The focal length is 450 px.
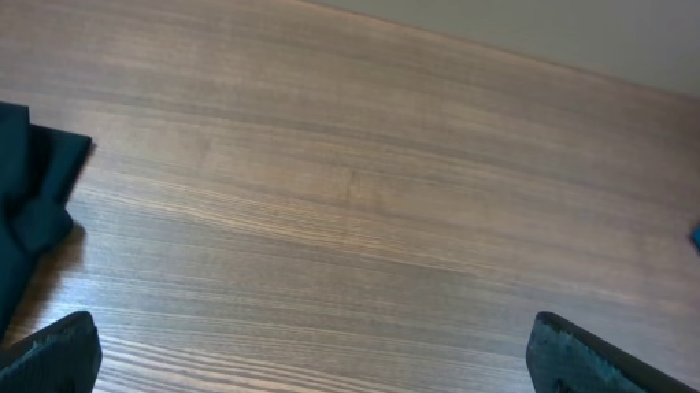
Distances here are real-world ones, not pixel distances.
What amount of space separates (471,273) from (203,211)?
29.0 centimetres

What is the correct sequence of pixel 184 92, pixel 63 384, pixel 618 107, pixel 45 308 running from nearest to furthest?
pixel 63 384 → pixel 45 308 → pixel 184 92 → pixel 618 107

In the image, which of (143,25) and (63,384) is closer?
(63,384)

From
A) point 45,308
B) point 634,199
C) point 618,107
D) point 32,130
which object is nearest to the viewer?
point 45,308

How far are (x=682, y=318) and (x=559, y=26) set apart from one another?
41.0 centimetres

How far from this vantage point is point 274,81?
54.7cm

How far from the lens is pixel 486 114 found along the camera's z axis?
0.618 metres

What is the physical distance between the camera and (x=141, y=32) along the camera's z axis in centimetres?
53.0

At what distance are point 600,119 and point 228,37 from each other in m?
0.548

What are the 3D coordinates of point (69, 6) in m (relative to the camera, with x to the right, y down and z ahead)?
(-0.353, -0.239, 0.520)

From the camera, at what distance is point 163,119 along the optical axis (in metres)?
0.479

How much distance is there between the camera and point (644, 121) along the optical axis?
701 millimetres

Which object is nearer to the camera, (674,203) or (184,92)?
(184,92)

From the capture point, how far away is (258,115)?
1.693ft

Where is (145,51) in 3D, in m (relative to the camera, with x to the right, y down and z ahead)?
(-0.250, -0.177, 0.517)

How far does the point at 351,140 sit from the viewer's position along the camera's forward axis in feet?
1.752

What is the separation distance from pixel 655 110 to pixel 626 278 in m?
0.330

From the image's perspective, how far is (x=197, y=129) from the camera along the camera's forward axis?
484 millimetres

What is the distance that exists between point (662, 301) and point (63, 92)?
2.359ft

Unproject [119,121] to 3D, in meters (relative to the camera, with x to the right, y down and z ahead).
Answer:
(-0.252, -0.082, 0.464)

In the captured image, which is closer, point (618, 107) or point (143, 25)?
point (143, 25)

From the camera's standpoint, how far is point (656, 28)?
2.140ft

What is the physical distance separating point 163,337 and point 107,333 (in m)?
0.046
